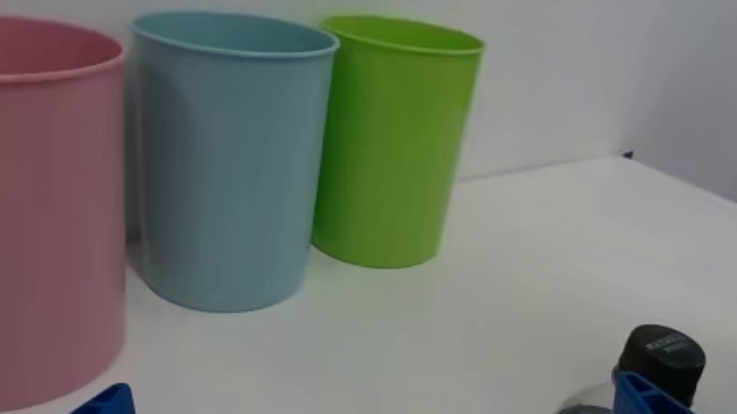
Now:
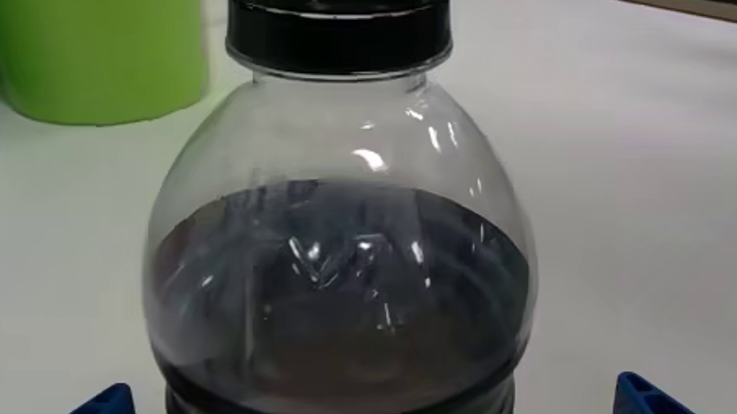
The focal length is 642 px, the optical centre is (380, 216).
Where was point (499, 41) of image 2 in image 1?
[656, 242]
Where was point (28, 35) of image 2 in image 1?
[343, 204]
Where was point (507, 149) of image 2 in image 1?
hidden
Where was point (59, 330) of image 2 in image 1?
out of view
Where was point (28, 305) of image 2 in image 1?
[352, 399]
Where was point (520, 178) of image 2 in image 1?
hidden
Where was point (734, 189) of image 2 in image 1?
out of view
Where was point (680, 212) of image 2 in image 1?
out of view
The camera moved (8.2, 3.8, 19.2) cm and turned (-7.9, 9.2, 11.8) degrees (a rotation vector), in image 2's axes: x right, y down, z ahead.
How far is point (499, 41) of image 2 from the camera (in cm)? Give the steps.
In image 1: (656, 242)
Lens distortion: small
Without the rotation = (656, 242) rotated by (7.9, -9.2, -11.8) degrees = (534, 110)
Shift in y = 110 - 41 = 69 px
Pixels from centre = 110 - 216 = -106 px
Depth = (focal length * move down - pixels from centre * move ahead) / shift = (642 * 3.8 - (-106) * 19.2) / 69 = (2439.6 - (-2035.2)) / 69 = 4474.8 / 69 = 64.9 cm
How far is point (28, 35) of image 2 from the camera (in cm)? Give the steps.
In image 1: (343, 204)
Lens distortion: small
Without the rotation = (343, 204) rotated by (7.9, -9.2, -11.8) degrees = (226, 133)
Shift in x = 226 - 28 = 198 px
Pixels from centre = 226 - 380 = -154 px
Depth = (focal length * move right - pixels from centre * move ahead) / shift = (642 * 8.2 - (-154) * 19.2) / 198 = (5264.4 - (-2956.8)) / 198 = 8221.2 / 198 = 41.5 cm
